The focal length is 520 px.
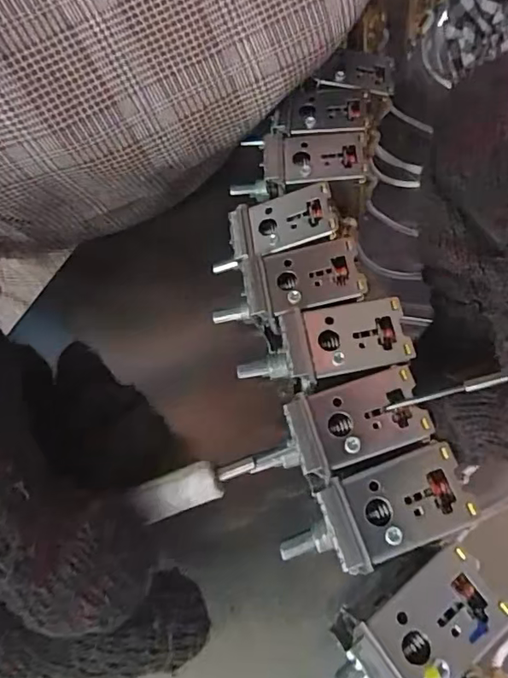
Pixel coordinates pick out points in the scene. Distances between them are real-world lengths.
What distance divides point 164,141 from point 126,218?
5.9 cm

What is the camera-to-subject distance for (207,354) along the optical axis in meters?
0.30

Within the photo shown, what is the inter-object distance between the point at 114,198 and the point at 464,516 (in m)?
0.17

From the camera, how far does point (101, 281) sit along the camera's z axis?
0.892 ft

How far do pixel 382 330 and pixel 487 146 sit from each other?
63 mm

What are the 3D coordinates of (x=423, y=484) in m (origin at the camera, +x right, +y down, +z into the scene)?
(0.046, 0.038, 0.142)

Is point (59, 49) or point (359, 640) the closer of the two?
point (359, 640)

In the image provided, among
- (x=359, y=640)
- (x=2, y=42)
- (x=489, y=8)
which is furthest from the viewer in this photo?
(x=489, y=8)

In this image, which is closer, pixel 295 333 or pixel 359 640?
pixel 359 640

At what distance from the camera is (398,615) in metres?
0.13

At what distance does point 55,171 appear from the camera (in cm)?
18.3

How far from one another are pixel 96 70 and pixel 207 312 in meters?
0.15

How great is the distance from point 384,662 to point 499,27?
7.98 inches

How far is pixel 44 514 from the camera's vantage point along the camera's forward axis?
137 mm

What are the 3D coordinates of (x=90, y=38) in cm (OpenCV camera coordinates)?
(-5.1, -9.4, 15.9)

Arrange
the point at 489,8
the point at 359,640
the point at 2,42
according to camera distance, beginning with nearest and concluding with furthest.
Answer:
the point at 359,640
the point at 2,42
the point at 489,8

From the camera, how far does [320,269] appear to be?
0.556 feet

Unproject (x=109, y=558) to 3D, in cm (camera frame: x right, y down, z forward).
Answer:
(-3.5, 5.3, 13.6)

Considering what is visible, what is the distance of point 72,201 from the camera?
206 millimetres

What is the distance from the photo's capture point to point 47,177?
7.30 inches

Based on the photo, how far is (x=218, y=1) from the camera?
16.0 centimetres

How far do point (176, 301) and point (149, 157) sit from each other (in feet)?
0.36

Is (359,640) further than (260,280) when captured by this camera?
No
